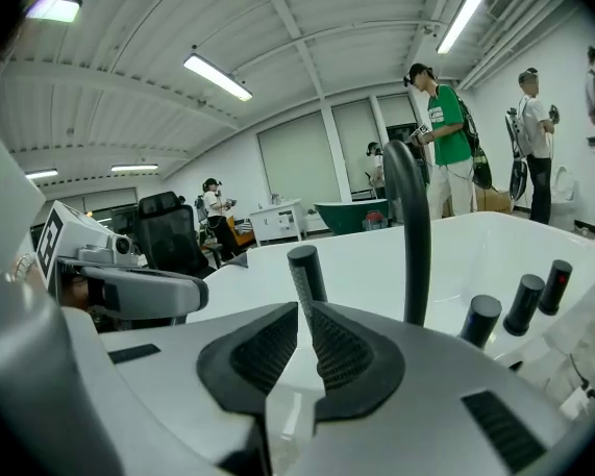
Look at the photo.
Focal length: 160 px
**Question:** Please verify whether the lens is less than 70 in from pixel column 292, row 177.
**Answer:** no

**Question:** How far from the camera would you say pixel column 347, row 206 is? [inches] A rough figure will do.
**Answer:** 96 in

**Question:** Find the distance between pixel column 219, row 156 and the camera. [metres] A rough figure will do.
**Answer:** 3.69 m

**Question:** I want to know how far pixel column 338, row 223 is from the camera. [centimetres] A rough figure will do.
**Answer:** 265 cm

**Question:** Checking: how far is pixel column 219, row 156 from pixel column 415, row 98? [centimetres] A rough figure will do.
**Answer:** 482 cm

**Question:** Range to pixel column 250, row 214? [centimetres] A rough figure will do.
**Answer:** 327 cm

